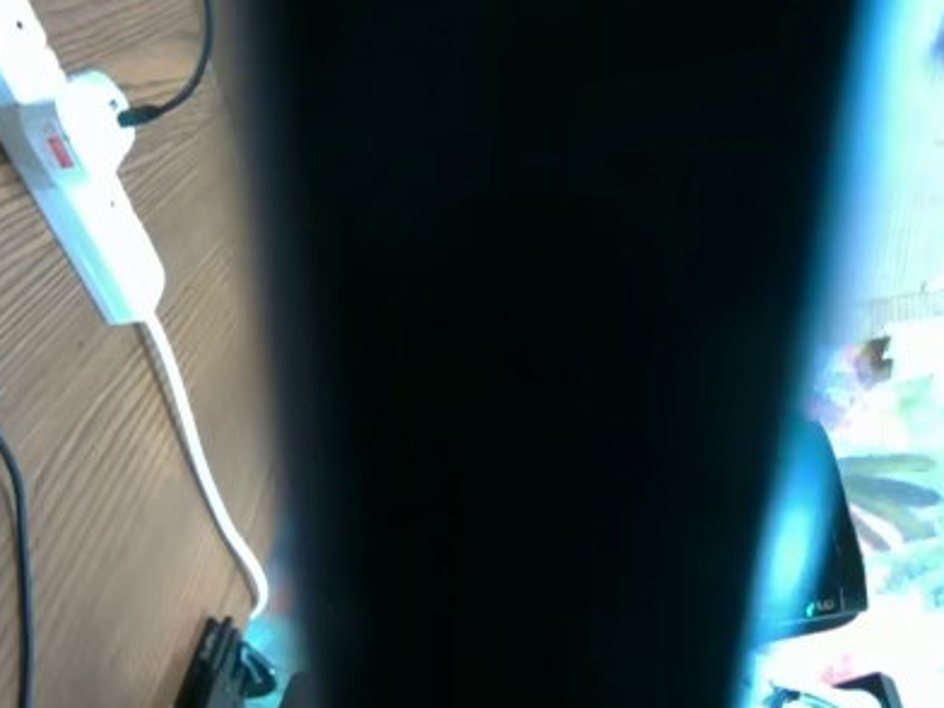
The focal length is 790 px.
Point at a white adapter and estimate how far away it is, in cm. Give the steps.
Pixel: (51, 114)
Edges: (19, 170), (127, 106)
Apparent span = sqrt((127 - 19)^2 + (170 - 106)^2) = 126 px
True span ≈ 7.1 cm
Distance from the camera = focal length * true span / apparent span = 790 * 7.1 / 126 = 44.5 cm
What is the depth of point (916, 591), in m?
1.122
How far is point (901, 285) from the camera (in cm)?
86.2
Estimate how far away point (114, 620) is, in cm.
49.0
